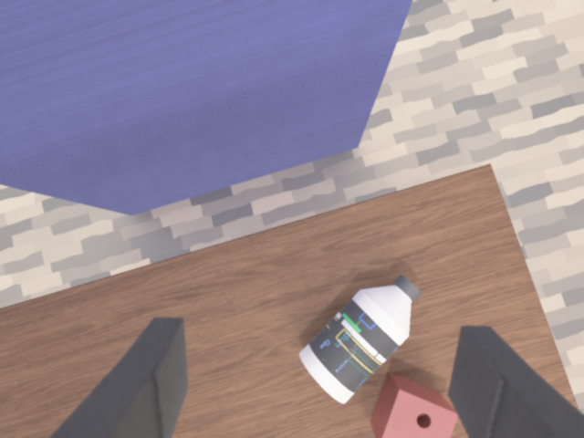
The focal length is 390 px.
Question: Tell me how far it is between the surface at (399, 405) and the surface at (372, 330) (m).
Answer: 0.078

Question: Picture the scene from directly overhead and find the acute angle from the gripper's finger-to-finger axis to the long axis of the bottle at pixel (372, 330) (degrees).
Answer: 47

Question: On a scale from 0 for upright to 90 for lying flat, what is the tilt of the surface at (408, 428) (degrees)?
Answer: 90

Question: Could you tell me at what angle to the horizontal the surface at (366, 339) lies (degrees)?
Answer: 2

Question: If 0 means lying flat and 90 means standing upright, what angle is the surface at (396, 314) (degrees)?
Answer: 38

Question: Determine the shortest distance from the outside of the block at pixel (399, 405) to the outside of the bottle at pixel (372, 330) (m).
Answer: 0.022

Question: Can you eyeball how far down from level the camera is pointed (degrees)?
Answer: 83

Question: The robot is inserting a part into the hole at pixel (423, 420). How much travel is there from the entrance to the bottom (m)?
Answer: 0.020

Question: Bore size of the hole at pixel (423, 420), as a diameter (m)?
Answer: 0.014

